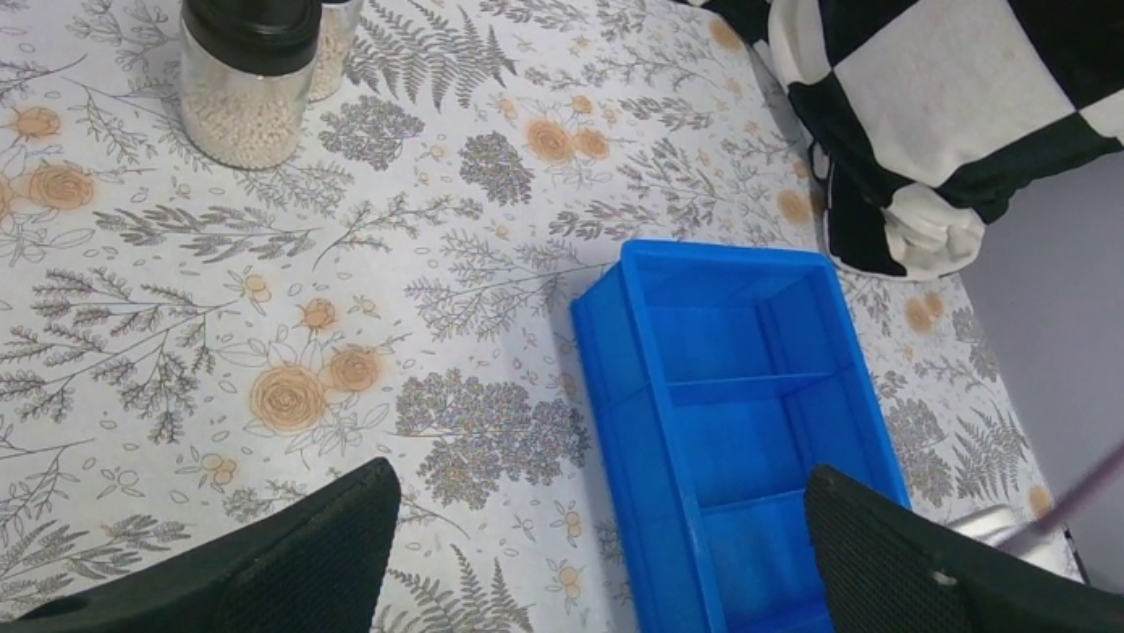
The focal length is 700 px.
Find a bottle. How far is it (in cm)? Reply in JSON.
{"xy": [249, 28], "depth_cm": 33.6}
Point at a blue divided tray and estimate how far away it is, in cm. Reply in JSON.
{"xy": [731, 392], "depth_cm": 52.2}
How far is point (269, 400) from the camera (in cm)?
38.4
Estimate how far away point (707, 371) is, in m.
0.543
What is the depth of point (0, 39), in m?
0.375
